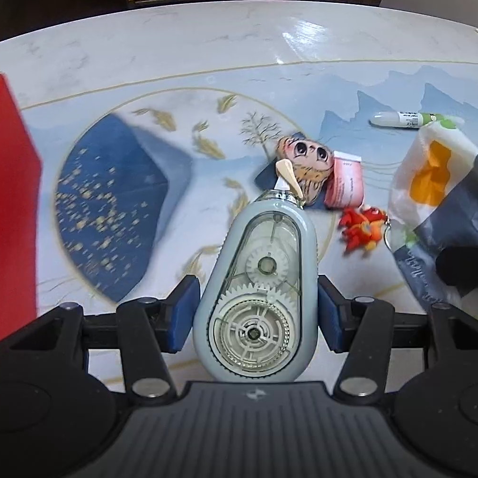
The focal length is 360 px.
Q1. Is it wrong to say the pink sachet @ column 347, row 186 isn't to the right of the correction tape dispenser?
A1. yes

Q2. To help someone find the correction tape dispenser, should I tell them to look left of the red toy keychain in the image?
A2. yes

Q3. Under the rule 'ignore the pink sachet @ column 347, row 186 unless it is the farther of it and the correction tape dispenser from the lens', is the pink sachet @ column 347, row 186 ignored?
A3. no

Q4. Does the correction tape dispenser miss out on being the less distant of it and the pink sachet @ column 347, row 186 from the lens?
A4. no

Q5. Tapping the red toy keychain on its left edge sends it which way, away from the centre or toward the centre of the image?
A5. away from the centre

